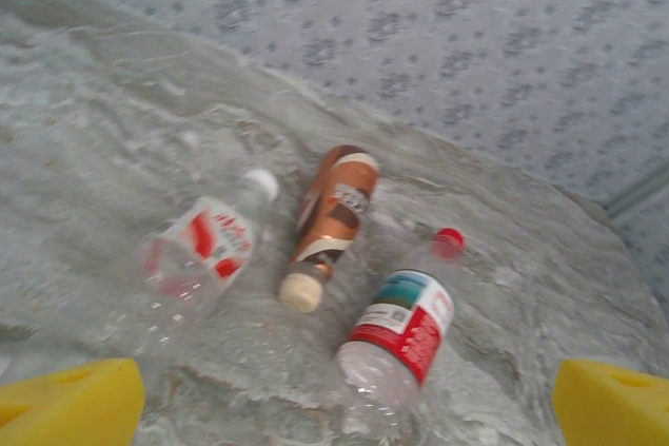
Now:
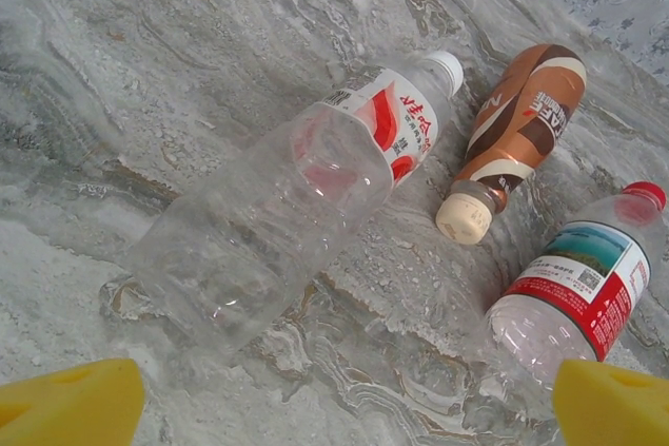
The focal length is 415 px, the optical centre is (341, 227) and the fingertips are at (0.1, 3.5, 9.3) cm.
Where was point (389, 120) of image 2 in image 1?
[207, 235]
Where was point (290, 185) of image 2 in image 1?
[136, 301]
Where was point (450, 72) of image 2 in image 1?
[263, 184]
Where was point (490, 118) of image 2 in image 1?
[306, 209]
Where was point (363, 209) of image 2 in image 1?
[197, 307]
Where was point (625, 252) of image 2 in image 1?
[425, 288]
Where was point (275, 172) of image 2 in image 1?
[125, 294]
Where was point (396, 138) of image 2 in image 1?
[215, 247]
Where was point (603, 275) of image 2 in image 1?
[408, 309]
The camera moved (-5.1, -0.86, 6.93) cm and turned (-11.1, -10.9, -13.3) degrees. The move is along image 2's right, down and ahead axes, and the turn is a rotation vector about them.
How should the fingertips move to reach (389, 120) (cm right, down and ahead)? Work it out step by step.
In image 1: (207, 235)
Lens distortion: small
Corrected for the turn = (207, 235) rotated by (11.1, 10.9, 13.3) degrees = (299, 134)
Disparity in x = 299 - 389 = -90 px
Pixels from centre = 299 - 341 = -42 px
Depth = (focal length * move right - pixels from centre * move ahead) / disparity = (415 * (-5.1) - (-42) * 6.93) / (-90) = (-2116.5 - (-291.06)) / (-90) = -1825.44 / (-90) = 20.3 cm
Right of the camera = (x - centre x) * depth / focal length = (389 - 341) * 20.3 / 415 = 2.3 cm
Down from the camera = (y - centre y) * depth / focal length = (120 - 227) * 20.3 / 415 = -5.2 cm
Offset = (right, down, depth) - fingertips = (2.3, -5.2, 20.3) - (0.1, 3.5, 9.3) = (2.2, -8.7, 11.0) cm
Is that point where the fingertips would close? no
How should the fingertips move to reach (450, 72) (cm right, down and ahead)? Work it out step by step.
In image 1: (263, 184)
Lens distortion: small
Corrected for the turn = (263, 184) rotated by (11.1, 10.9, 13.3) degrees = (363, 93)
Disparity in x = 363 - 450 = -87 px
Pixels from centre = 363 - 341 = 22 px
Depth = (focal length * move right - pixels from centre * move ahead) / disparity = (415 * (-5.1) - 22 * 6.93) / (-87) = (-2116.5 - 152.46) / (-87) = -2268.96 / (-87) = 26.1 cm
Right of the camera = (x - centre x) * depth / focal length = (450 - 341) * 26.1 / 415 = 6.9 cm
Down from the camera = (y - centre y) * depth / focal length = (72 - 227) * 26.1 / 415 = -9.7 cm
Offset = (right, down, depth) - fingertips = (6.9, -9.7, 26.1) - (0.1, 3.5, 9.3) = (6.8, -13.2, 16.8) cm
Is that point where the fingertips would close? no
